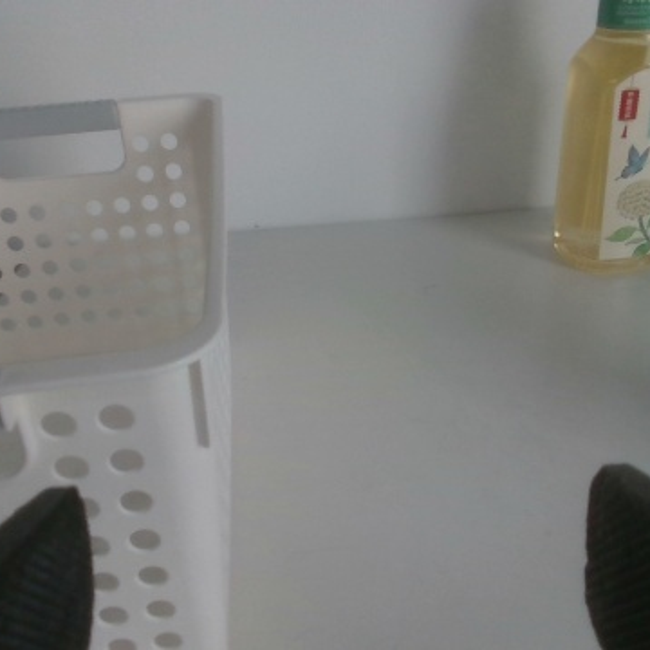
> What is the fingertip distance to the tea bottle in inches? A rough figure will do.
17 inches
